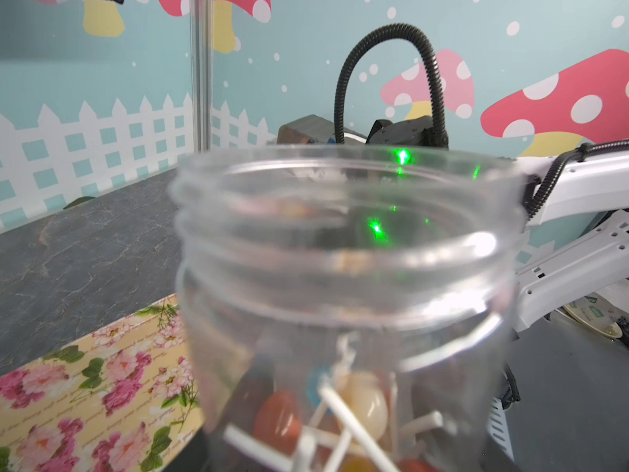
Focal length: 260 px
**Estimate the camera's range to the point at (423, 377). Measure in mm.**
80

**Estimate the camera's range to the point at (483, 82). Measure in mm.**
506

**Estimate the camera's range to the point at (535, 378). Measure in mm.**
461

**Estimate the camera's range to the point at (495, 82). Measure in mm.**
497

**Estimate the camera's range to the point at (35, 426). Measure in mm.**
296

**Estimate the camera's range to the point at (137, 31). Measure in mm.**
562

